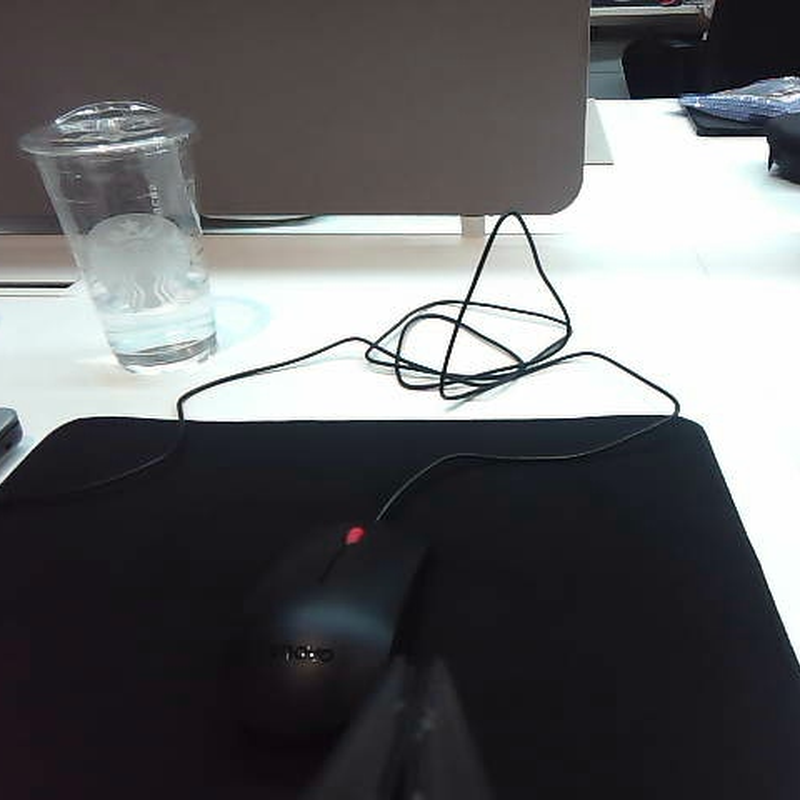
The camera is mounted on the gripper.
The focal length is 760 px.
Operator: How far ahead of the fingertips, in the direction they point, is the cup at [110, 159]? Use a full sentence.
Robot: Moving straight along its axis, the tool tip reaches the level of the cup at [110, 159] after 14.0 inches.
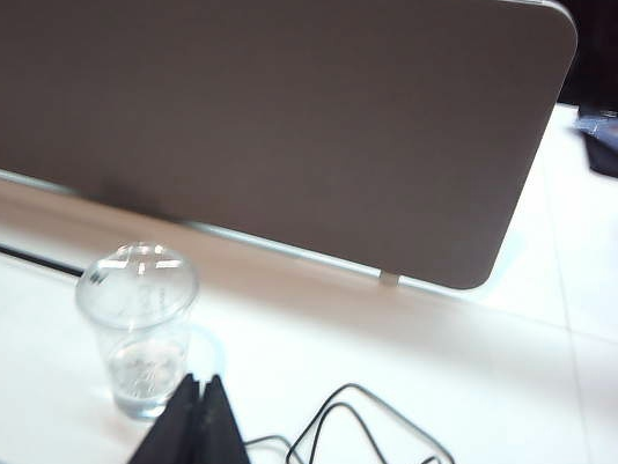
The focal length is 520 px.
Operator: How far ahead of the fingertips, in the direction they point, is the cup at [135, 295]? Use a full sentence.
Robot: Moving straight along its axis, the tool tip reaches the level of the cup at [135, 295] after 9.6 inches.
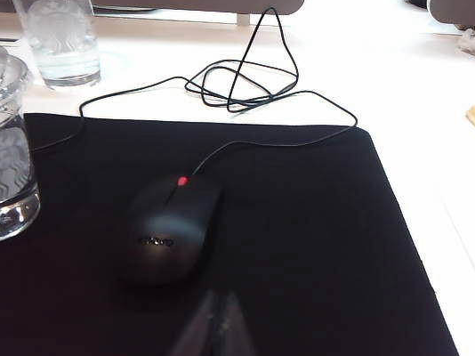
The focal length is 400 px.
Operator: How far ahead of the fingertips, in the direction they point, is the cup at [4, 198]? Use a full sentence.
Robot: Moving straight along its axis, the tool tip reaches the level of the cup at [4, 198] after 5.6 inches.
